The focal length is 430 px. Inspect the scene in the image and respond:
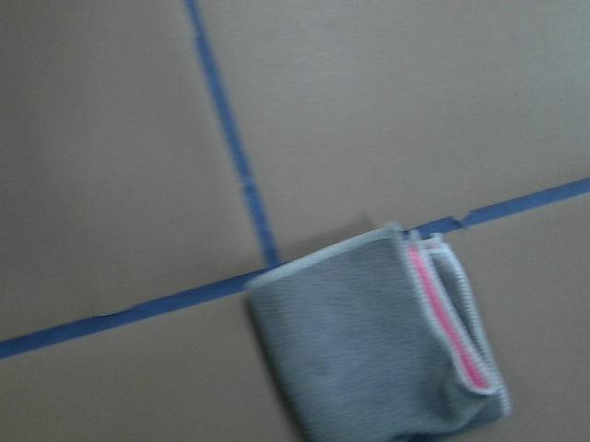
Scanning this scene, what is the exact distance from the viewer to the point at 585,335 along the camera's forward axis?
11.47 inches

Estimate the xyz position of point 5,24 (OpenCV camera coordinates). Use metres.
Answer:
(-0.188, -0.130, 0.277)

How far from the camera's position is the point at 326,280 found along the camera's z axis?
27.3cm

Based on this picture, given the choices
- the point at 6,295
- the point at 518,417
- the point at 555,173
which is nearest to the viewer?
the point at 6,295

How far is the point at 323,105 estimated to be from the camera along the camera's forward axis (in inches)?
11.53

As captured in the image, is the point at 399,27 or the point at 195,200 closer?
the point at 195,200

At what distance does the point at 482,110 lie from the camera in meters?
0.304

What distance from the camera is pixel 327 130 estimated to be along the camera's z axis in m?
0.291

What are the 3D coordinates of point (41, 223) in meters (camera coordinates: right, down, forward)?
(-0.156, 0.000, 0.264)

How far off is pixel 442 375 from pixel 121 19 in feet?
1.021

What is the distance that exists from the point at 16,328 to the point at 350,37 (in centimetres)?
28.6

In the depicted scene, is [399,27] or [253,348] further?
[399,27]

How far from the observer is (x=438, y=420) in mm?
265

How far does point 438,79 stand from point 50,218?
274mm

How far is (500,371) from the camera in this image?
11.11 inches

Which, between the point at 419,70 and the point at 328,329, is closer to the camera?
the point at 328,329

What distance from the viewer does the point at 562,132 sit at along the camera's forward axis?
30.8cm

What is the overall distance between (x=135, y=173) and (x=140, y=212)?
0.083ft

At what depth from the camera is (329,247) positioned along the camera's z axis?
11.00 inches

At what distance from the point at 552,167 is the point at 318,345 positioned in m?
0.208

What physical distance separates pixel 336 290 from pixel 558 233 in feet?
0.534

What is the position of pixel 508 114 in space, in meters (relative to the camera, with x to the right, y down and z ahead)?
(0.152, -0.078, 0.306)

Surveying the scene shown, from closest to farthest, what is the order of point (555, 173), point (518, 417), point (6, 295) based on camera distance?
point (6, 295)
point (518, 417)
point (555, 173)
